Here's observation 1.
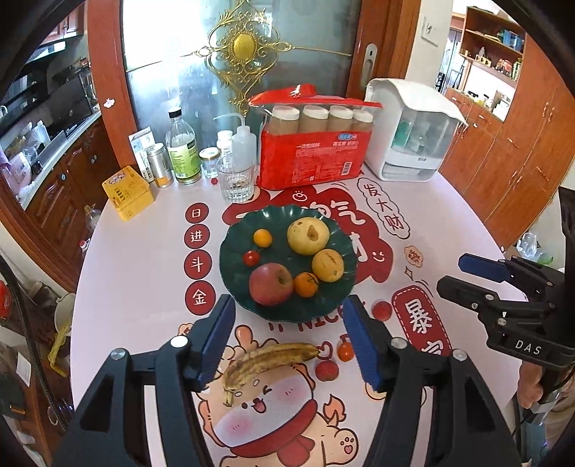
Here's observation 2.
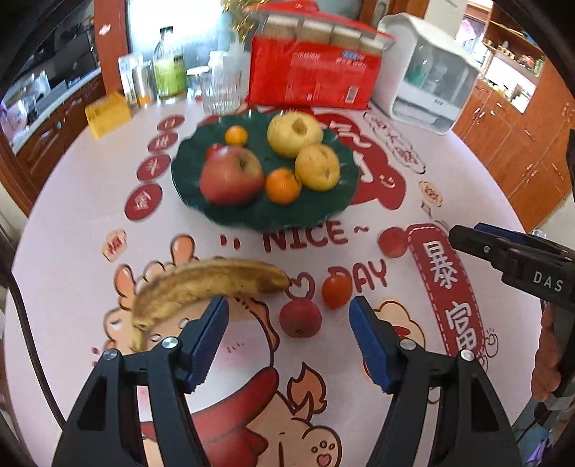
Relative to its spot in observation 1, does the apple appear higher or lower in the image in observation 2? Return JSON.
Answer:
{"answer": "higher"}
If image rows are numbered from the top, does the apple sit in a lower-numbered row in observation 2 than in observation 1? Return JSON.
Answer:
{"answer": "yes"}
